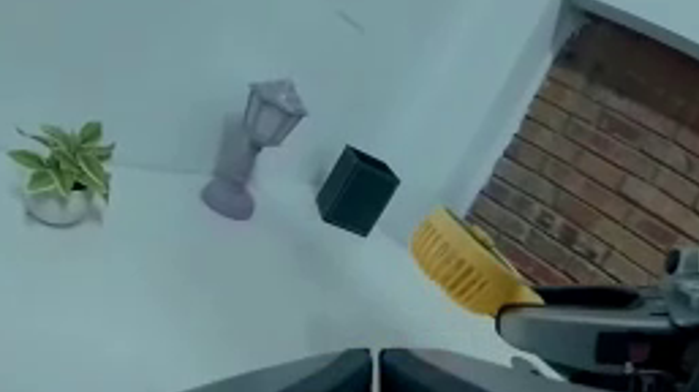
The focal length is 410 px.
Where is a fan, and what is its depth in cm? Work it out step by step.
Position in the image: (463, 259)
Opposite edges: (448, 296), (494, 249)
Span in pixels = sqrt((494 - 448)^2 + (296 - 249)^2) = 66 px
True span ≈ 4.3 cm
Distance = focal length * true span / span in pixels = 410 * 4.3 / 66 = 26.7 cm
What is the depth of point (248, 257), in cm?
45.8
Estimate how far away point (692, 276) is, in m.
0.207
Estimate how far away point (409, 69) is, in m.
0.838
